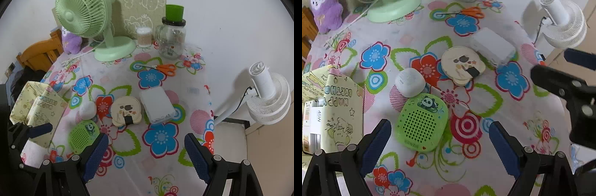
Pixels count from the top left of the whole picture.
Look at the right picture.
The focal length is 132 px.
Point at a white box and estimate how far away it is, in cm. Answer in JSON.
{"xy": [492, 46], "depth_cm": 21.9}
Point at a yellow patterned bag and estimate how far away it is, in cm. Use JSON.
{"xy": [343, 116], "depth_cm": 14.4}
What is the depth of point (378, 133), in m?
0.091
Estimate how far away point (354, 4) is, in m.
0.359
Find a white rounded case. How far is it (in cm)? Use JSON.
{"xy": [409, 82], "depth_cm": 20.4}
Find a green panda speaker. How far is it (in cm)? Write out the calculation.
Location: (422, 123)
Endpoints: (400, 112), (444, 130)
Apparent size = sqrt((444 - 400)**2 + (130 - 112)**2) = 48 px
Real size ~ 7.3 cm
Depth = focal length * real size / apparent size = 132 * 7.3 / 48 = 20.1 cm
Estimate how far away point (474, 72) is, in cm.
22.5
